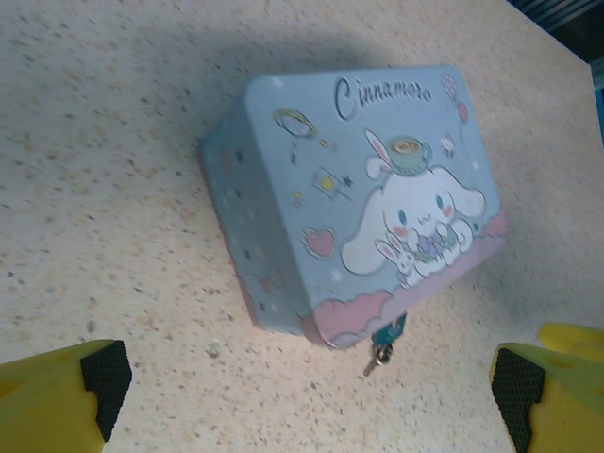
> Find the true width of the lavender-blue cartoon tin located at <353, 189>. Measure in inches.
5.0 inches
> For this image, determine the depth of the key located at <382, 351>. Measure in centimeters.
26.9 centimeters
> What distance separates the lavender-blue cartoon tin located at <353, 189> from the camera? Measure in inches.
7.1 inches
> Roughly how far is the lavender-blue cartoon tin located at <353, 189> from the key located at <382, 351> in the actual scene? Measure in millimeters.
145 millimeters
